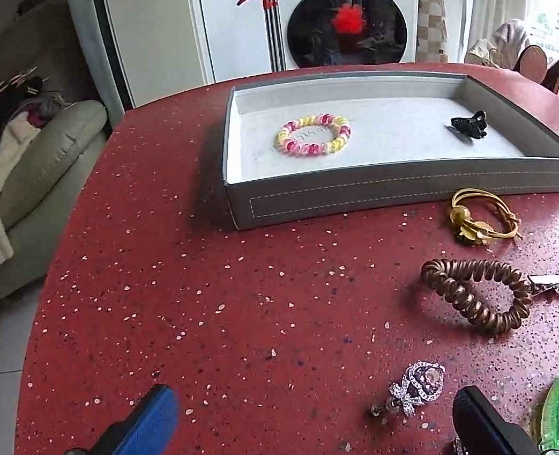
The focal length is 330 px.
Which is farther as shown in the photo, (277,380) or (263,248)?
(263,248)

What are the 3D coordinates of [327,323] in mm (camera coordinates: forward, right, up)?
(152, 23, -46)

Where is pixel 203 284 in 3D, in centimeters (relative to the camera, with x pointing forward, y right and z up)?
(18.3, -4.3, -3.1)

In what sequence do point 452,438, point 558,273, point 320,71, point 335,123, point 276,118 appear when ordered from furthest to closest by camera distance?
point 320,71, point 276,118, point 335,123, point 558,273, point 452,438

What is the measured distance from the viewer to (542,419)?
3.55 inches

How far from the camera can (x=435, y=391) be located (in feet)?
0.369

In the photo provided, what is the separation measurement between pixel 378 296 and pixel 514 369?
0.079 metres

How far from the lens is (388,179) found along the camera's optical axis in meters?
0.193

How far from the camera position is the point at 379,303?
0.511 ft

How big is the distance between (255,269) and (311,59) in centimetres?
127.8

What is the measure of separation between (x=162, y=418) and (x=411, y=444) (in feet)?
0.313

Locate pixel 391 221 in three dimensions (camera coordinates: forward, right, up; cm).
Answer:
(20.0, 7.0, 0.5)

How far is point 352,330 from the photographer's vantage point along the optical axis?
147mm

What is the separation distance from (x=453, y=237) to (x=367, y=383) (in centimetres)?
10.9

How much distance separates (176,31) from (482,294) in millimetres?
1066

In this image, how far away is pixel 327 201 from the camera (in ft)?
0.659

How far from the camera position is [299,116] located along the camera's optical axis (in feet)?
1.090

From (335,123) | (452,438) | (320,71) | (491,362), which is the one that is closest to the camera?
(452,438)

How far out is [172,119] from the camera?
40.5cm

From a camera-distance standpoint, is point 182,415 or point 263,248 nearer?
point 182,415

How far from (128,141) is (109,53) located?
30.41 inches

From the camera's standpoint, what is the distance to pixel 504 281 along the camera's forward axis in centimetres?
13.7

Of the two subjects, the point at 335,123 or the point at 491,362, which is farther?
the point at 335,123
